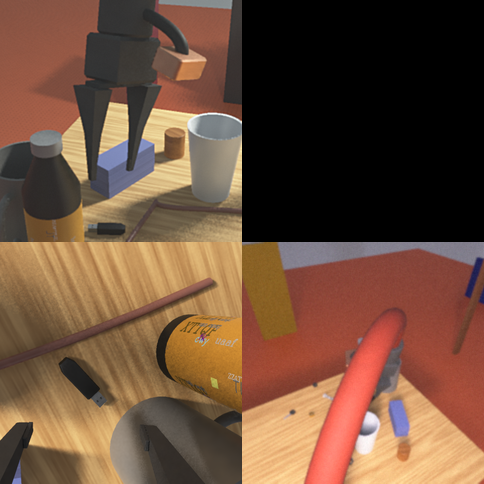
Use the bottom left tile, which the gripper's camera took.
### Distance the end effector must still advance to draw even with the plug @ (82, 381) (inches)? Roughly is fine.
3 inches

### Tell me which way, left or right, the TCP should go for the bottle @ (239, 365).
right

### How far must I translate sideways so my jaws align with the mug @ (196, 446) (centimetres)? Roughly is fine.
right by 6 centimetres

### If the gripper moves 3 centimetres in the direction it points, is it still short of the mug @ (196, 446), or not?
no

